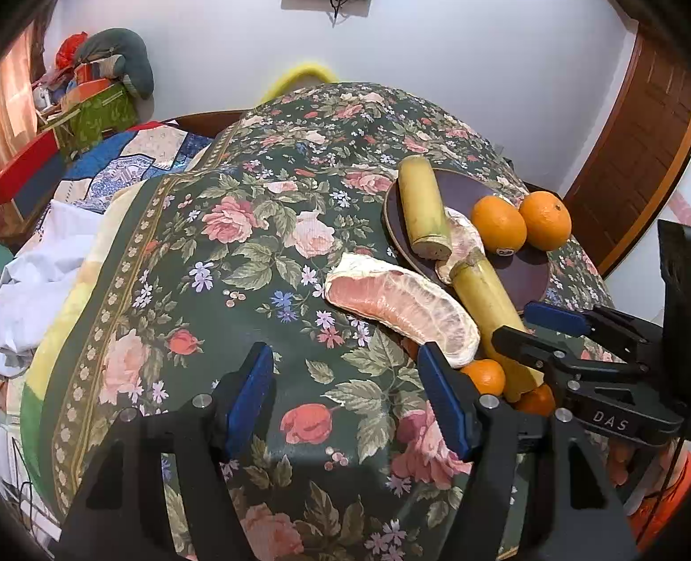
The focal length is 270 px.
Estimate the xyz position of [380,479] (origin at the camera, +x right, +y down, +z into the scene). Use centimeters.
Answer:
(1.8, 10.5, 11.5)

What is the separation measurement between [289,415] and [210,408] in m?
0.071

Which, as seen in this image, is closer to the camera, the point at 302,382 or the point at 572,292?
the point at 302,382

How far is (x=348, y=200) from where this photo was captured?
0.257 m

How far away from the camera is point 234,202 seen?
22.0 cm

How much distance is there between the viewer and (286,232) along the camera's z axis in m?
0.215

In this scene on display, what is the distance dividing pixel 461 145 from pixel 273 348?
52.1 cm

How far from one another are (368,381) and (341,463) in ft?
0.173

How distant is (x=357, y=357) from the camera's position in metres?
0.166

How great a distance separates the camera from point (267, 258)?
19.6 cm

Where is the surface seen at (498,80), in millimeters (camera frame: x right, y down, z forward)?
(884, -1153, 1073)

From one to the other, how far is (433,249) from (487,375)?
0.361 feet

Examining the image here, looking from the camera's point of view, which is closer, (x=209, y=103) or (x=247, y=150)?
(x=247, y=150)

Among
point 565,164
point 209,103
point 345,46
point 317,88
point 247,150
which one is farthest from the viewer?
point 565,164

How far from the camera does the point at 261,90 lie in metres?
1.110

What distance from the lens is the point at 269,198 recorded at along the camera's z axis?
0.750ft

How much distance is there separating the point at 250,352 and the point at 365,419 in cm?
7.7

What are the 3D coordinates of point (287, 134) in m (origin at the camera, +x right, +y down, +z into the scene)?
(-0.099, -0.247, 0.409)

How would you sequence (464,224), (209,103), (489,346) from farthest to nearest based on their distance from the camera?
(209,103) > (464,224) > (489,346)

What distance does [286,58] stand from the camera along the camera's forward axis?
988mm

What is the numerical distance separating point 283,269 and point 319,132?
1.078 ft

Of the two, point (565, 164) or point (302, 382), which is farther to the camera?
point (565, 164)

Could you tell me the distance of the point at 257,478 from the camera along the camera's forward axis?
0.105 meters
